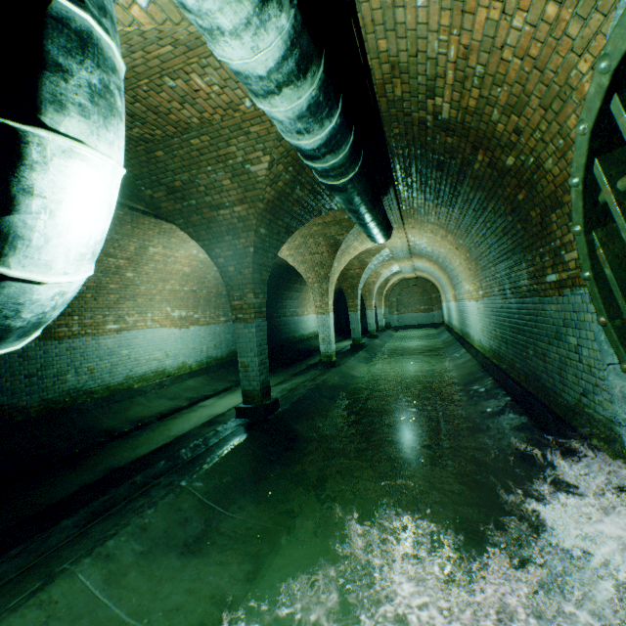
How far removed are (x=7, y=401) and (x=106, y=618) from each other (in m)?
6.15

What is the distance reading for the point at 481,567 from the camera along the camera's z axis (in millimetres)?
2568

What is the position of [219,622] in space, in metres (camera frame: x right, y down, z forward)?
(-0.69, 2.29, 2.31)

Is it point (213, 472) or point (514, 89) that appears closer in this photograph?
point (514, 89)

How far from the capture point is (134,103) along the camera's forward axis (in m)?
3.48

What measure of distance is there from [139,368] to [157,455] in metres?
4.61

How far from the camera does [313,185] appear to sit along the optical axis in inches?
225

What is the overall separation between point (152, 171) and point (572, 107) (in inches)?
200

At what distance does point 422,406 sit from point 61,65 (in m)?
7.61

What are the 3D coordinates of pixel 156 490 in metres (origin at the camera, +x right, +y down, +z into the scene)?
(-1.81, 2.04, 3.61)

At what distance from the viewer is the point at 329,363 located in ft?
34.7

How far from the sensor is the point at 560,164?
2.93 m

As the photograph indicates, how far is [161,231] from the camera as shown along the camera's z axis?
7.77 meters

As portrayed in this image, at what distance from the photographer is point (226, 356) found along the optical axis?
43.7 ft

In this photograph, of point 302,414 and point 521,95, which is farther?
point 302,414

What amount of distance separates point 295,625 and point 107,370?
317 inches

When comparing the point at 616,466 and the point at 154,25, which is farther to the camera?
the point at 616,466

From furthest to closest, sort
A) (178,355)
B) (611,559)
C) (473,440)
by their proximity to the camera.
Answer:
(178,355), (473,440), (611,559)

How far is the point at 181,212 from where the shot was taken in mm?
5461

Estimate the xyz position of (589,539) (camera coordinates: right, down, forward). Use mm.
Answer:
(2223, 1821, 2518)

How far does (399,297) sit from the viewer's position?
2933 centimetres

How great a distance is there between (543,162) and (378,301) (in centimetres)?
2185

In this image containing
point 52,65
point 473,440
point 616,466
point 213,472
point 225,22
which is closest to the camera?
point 52,65
